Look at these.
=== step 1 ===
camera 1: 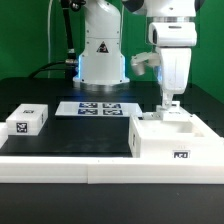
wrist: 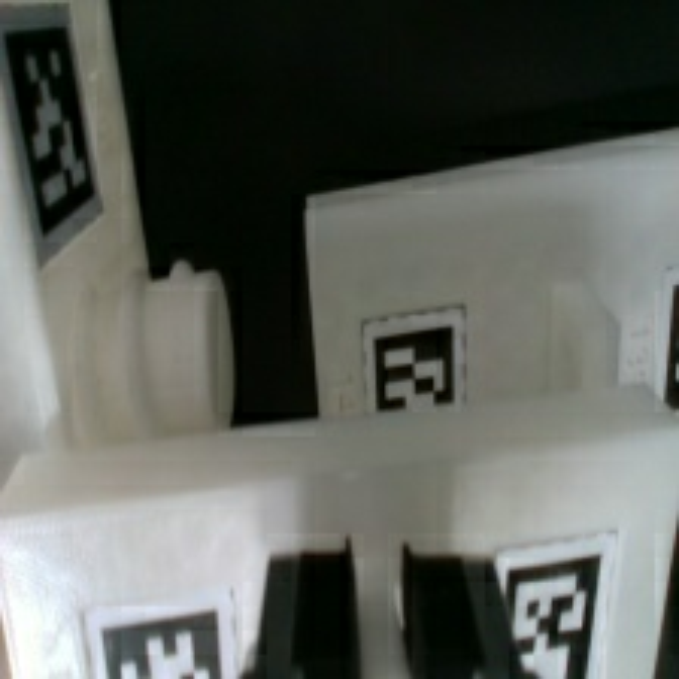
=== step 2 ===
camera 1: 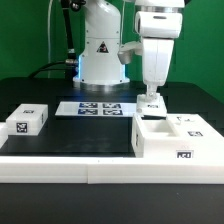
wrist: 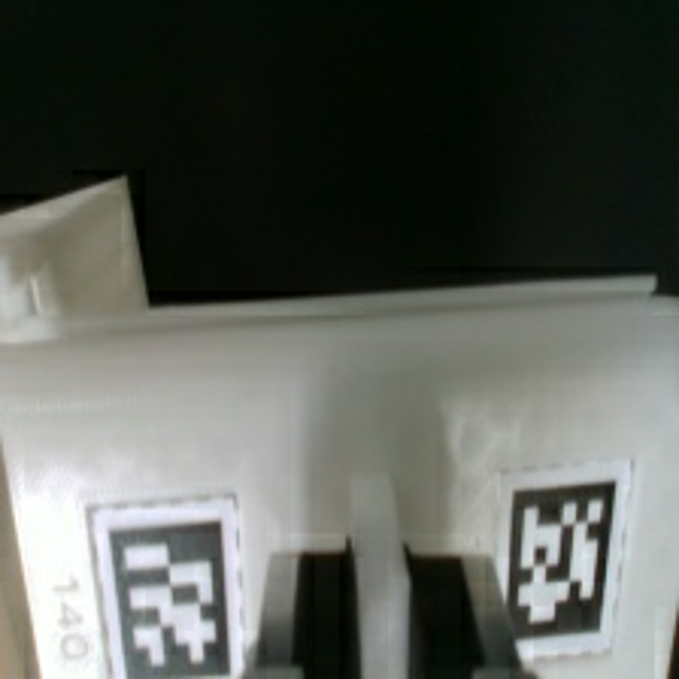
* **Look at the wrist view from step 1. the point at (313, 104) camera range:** 12.0 cm
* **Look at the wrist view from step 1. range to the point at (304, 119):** 12.1 cm
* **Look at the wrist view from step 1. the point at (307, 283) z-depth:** 12.9 cm
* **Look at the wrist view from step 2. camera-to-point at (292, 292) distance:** 14.7 cm
